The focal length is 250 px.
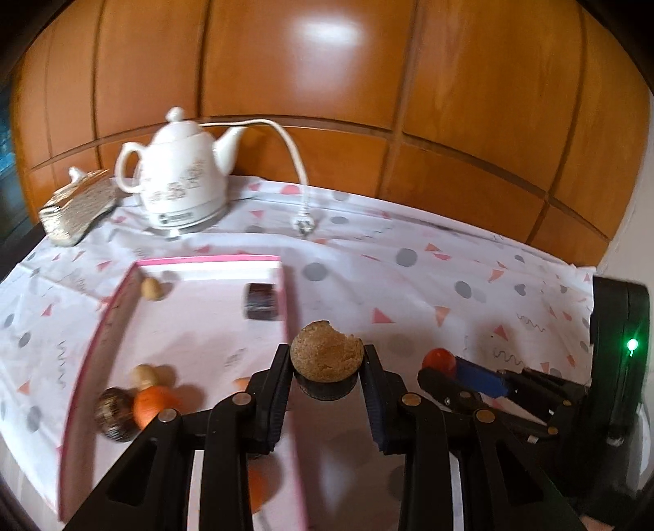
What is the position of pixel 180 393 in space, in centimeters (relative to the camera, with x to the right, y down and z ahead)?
(-11.7, 8.9, 16.6)

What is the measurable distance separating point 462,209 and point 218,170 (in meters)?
0.45

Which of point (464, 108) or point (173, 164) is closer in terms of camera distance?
point (173, 164)

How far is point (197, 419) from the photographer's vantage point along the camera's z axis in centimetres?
6.6

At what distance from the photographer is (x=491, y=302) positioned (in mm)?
316

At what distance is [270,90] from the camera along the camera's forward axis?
33.5 centimetres

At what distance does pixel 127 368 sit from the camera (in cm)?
16.9

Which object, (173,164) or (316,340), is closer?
(316,340)

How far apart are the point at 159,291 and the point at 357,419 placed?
23.3 cm

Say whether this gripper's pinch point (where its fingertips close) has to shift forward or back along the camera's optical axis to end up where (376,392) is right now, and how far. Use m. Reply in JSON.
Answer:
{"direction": "back", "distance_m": 0.050}

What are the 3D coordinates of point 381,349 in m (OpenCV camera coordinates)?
(0.054, 0.062, 0.232)

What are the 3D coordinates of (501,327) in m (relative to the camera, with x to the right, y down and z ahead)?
(0.246, 0.059, 0.282)

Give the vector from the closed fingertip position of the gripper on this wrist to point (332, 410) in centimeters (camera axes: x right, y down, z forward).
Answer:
(0.6, 6.4, 4.9)

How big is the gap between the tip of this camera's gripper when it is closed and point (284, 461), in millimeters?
94

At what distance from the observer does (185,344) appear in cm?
20.2

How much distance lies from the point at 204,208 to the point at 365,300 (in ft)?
0.89

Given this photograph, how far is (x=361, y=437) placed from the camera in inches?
6.49

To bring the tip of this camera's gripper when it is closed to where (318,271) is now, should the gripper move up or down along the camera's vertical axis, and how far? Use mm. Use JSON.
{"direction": "up", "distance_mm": 50}

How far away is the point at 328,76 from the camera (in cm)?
31.1

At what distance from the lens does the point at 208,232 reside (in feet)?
1.13

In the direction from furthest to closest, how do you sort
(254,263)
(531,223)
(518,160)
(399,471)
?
(531,223) → (518,160) → (254,263) → (399,471)

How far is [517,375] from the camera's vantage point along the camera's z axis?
0.443 feet

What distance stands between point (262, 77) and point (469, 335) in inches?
20.15

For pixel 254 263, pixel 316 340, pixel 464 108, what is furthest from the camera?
pixel 464 108

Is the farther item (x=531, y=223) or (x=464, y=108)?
(x=531, y=223)

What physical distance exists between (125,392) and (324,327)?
16.9cm

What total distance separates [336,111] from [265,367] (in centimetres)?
40.3
